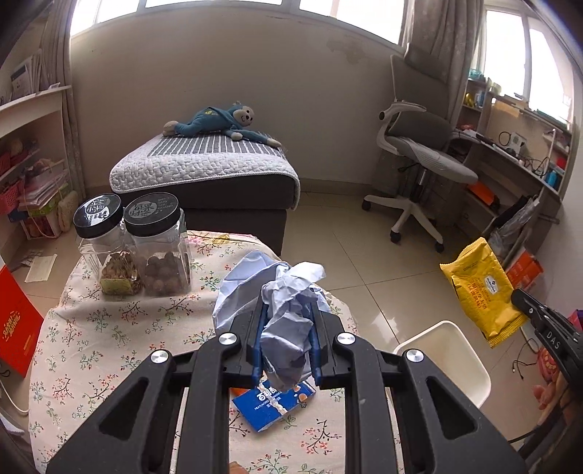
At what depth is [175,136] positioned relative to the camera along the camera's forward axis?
2.392ft

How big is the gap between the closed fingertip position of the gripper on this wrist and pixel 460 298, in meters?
0.21

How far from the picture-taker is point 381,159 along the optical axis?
1300 millimetres

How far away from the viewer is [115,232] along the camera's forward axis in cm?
26.4

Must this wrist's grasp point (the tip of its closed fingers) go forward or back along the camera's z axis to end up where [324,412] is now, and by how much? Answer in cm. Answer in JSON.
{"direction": "forward", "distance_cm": 11.1}

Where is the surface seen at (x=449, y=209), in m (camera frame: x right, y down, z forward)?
(1.161, -0.231, 1.287)

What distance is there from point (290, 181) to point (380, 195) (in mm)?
1069

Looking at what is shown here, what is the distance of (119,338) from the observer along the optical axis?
263mm

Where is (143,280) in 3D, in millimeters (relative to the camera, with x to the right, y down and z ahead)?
(-246, 66, 323)

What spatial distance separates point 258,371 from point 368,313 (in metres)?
0.74

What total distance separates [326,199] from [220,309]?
1282mm

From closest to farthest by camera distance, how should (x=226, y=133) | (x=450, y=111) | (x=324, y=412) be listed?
1. (x=324, y=412)
2. (x=226, y=133)
3. (x=450, y=111)

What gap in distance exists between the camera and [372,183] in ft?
4.72

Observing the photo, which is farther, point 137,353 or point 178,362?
point 137,353

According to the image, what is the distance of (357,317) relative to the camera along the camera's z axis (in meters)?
0.70

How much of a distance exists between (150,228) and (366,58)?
1360 millimetres

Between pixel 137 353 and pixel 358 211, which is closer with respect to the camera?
pixel 137 353

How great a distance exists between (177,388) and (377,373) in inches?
2.67

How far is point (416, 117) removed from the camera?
3.096 ft

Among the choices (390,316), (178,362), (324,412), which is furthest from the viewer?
(390,316)

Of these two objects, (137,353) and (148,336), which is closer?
(137,353)

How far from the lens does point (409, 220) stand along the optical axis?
131.0cm

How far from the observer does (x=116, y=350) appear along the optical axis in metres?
0.25

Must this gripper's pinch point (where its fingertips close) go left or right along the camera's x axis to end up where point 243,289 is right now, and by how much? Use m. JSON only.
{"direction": "left", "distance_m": 0.024}

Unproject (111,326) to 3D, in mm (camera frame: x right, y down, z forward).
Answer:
(-296, 143, 274)

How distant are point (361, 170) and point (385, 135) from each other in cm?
34.0

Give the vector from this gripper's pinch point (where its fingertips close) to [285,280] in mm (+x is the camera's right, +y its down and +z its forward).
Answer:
(0, -17, -27)
